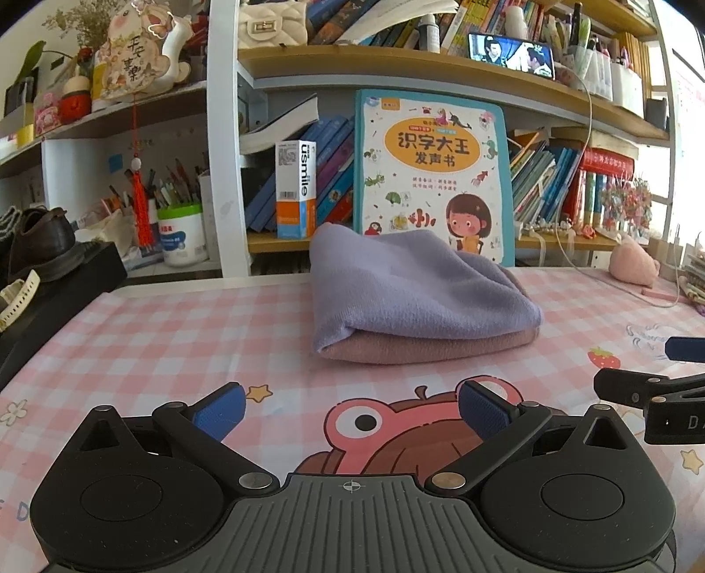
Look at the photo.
For the log: distance between point (559, 59) and point (453, 413), in centimeters? Digits only. -> 62
Work out how far point (331, 124) is from point (408, 248). Report lengths in centimeters. Digits only. -> 26
How far back from the lens is point (408, 248), in centimeters? Digits only. -> 37
Point (415, 383) vs point (580, 204): is the first one nearer the camera? Return a boolean. -> True
For this image, determine the depth of point (331, 124). Report lengths in centimeters. Digits only. -> 48
Tell me if point (577, 166) is farther away than point (559, 59). Return a boolean. -> True
How far does point (453, 413) lie from the point of view of this shot, in centimeters? Digits only. -> 20
